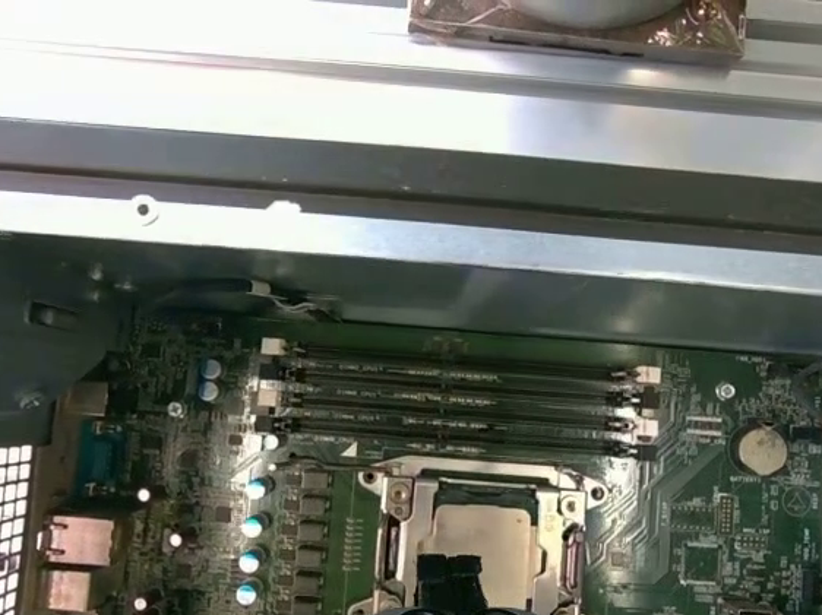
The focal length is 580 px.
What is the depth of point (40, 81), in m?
0.27
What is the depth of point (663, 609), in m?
0.24
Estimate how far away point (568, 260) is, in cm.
9.4
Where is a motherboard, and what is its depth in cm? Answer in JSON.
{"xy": [277, 466], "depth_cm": 23.7}
